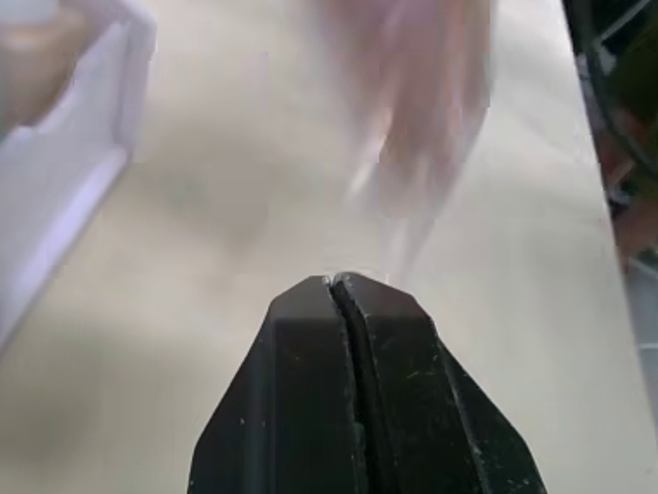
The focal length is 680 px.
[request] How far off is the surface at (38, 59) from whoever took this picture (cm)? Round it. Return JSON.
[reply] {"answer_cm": 20}
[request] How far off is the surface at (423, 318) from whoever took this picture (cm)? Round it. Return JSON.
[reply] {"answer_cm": 8}
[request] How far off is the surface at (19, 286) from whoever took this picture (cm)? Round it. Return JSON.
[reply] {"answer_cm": 20}
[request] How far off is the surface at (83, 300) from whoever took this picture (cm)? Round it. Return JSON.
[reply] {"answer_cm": 22}
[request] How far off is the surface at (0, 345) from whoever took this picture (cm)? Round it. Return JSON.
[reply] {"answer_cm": 20}
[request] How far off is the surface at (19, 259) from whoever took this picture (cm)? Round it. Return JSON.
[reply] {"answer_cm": 20}
